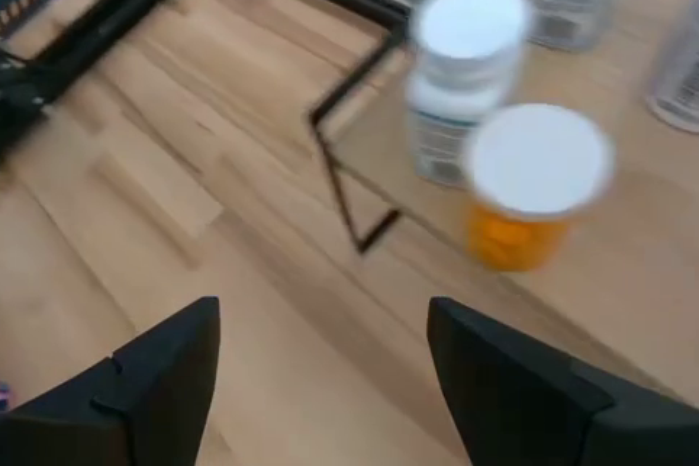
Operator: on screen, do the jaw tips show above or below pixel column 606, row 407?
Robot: The jaw tips appear above pixel column 606, row 407 in the shot.
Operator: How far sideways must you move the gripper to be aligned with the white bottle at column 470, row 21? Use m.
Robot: Should be 0.058 m right.
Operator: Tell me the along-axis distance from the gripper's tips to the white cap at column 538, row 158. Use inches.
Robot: Around 2.5 in forward.
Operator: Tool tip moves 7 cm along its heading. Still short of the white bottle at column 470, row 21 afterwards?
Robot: yep
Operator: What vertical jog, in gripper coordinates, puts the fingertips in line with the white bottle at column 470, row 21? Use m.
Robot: Move 0.069 m up.
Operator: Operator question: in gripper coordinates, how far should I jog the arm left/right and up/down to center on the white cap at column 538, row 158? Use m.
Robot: It's 0.077 m right and 0.024 m up in the gripper's frame.
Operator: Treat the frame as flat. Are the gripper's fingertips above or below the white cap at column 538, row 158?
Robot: In the frame, the gripper's fingertips are below the white cap at column 538, row 158.
